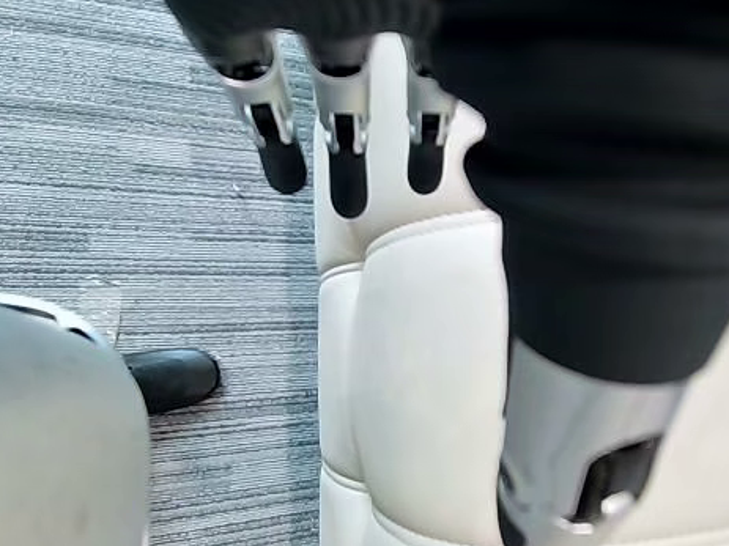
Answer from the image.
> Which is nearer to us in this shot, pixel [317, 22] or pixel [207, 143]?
pixel [317, 22]
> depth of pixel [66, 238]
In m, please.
~0.57 m
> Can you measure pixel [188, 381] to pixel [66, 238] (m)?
~0.21 m
